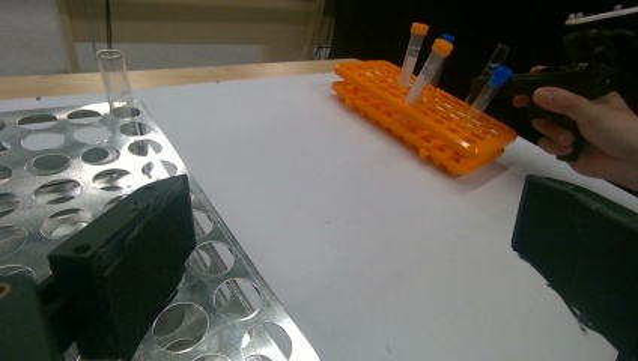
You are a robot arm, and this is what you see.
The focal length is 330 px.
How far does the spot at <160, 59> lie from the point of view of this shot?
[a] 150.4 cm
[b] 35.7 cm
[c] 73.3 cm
a

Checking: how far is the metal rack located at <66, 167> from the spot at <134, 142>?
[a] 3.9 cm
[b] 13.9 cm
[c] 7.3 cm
a

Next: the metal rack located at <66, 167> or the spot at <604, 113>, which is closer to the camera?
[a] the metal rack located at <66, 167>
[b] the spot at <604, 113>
a

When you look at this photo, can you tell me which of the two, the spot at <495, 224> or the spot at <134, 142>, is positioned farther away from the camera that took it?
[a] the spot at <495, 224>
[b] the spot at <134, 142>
a

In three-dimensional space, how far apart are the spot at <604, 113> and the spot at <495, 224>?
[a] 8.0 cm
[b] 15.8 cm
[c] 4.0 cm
b

